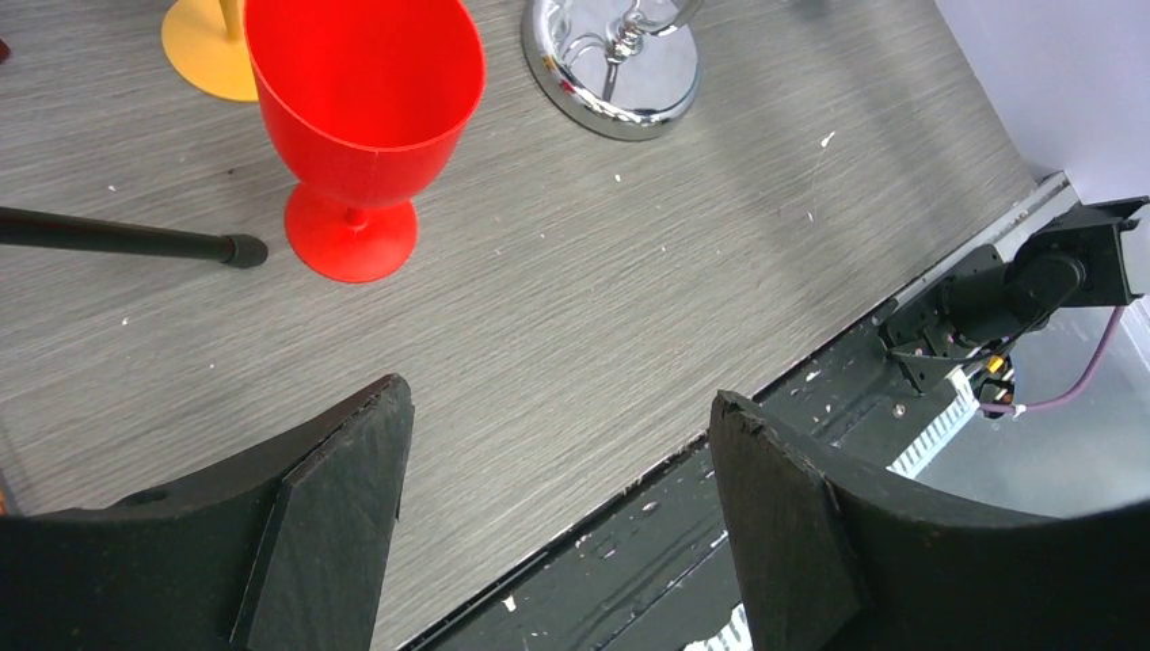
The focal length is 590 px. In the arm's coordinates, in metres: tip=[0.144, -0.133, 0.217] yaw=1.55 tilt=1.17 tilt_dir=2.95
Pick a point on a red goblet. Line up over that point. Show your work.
Red goblet: pixel (369, 67)
Going straight down, the gripper lands at: (426, 448)
Error right in the picture ≈ -0.054 m
Error up in the picture ≈ 0.158 m
Picture right, in the arm's axes = (cos(yaw), sin(yaw)) = (cos(1.55), sin(1.55)) = (0.021, 1.000)
Picture up, in the arm's axes = (-sin(yaw), cos(yaw)) = (-1.000, 0.021)
Move = error right * picture right + error up * picture up = -0.054 * (0.021, 1.000) + 0.158 * (-1.000, 0.021) = (-0.159, -0.051) m
Goal = tip + move = (0.144, -0.133) + (-0.159, -0.051) = (-0.015, -0.184) m
Length of the move = sqrt((-0.159)^2 + (-0.051)^2) = 0.167 m
Lined up to begin with (within 0.02 m)? 0.167 >= 0.02, so no
